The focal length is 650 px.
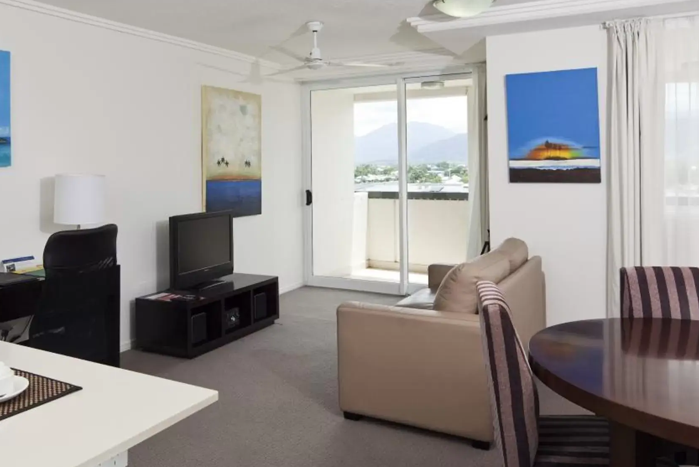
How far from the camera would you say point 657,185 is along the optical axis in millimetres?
4736

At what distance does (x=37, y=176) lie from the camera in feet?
13.7

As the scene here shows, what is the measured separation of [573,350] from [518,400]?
40cm

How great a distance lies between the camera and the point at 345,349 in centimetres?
353

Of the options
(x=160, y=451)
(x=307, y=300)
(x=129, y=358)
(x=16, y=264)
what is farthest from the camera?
(x=307, y=300)

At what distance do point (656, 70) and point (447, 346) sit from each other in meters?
2.74

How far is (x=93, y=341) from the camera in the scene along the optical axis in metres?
3.59

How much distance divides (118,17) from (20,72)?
0.88 metres

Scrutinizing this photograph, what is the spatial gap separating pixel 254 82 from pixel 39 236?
292cm

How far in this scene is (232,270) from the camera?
5.69m

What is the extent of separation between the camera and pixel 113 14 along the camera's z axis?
178 inches

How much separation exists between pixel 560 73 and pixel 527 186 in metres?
0.84

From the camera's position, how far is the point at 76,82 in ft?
14.6

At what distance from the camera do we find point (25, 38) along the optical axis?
4084mm

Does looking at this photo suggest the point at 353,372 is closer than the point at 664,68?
Yes

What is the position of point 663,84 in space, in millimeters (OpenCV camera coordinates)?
(2107, -993, 4736)

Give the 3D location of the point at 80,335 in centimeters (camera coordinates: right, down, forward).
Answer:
(-152, 58, 350)

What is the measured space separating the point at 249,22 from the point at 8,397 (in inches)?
158

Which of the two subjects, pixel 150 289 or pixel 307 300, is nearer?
pixel 150 289

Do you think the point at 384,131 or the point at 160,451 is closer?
the point at 160,451

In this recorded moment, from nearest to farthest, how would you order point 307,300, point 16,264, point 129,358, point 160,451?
point 160,451
point 16,264
point 129,358
point 307,300

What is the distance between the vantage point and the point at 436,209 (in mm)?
7045

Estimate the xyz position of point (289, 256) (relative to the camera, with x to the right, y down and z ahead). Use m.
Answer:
(-0.69, 0.27, 7.22)
